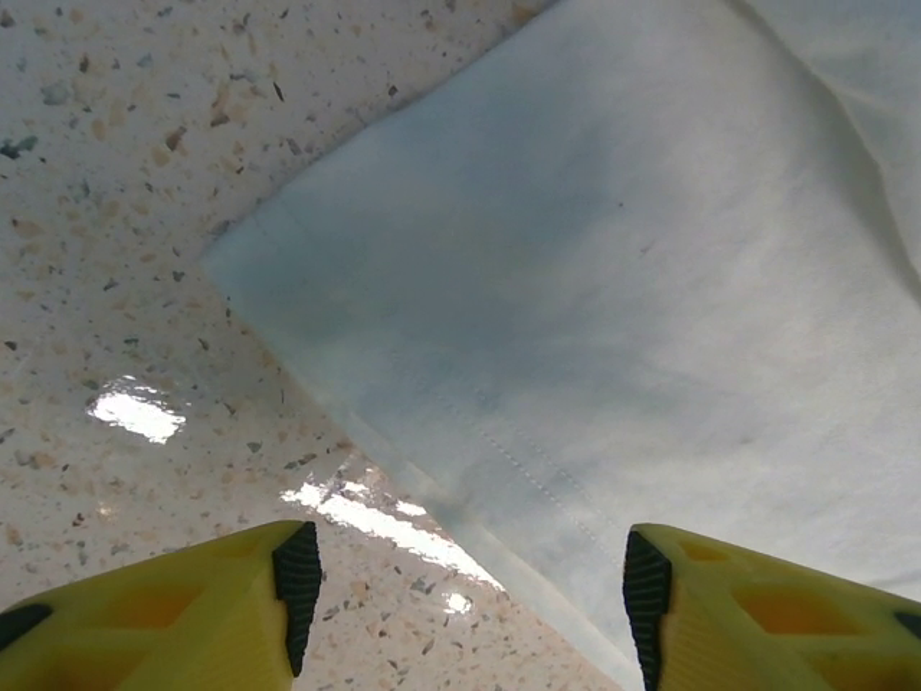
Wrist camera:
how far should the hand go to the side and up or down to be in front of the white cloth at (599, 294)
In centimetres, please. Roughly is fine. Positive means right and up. (3, 3)
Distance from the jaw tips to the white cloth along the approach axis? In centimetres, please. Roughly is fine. 5
